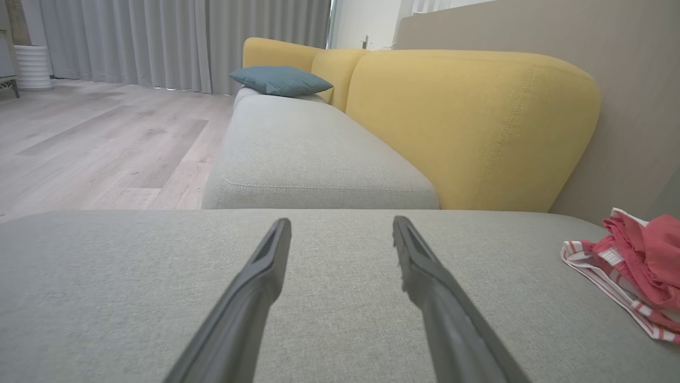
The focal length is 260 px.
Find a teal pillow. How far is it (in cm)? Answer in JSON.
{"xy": [287, 81], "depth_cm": 150.1}
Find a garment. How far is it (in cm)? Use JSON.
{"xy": [629, 264], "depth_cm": 28.4}
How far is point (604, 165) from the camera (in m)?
0.622
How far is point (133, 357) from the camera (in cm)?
16.9
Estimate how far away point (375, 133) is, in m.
1.125
